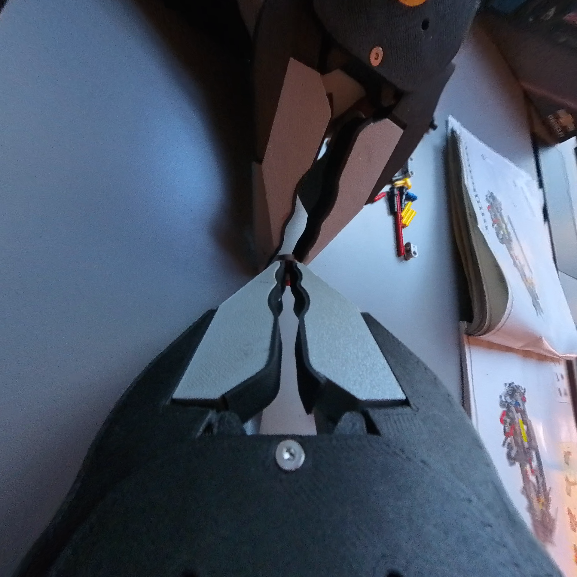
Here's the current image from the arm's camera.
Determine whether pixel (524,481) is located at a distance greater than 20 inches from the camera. no
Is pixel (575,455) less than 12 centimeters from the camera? no
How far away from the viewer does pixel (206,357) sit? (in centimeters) approximately 7.6 centimeters
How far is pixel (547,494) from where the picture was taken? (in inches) approximately 9.3 inches
